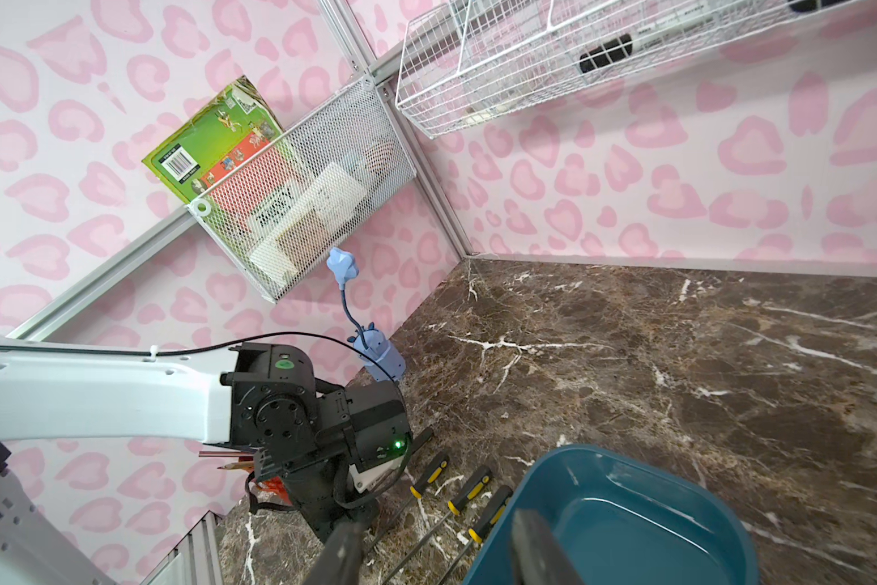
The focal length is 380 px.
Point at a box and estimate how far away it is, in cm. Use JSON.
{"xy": [234, 126], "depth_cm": 57.6}
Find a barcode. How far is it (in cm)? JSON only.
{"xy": [177, 162], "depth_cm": 55.1}
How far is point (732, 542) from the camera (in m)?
0.261
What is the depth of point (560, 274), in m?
0.649
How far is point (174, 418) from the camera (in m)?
0.278
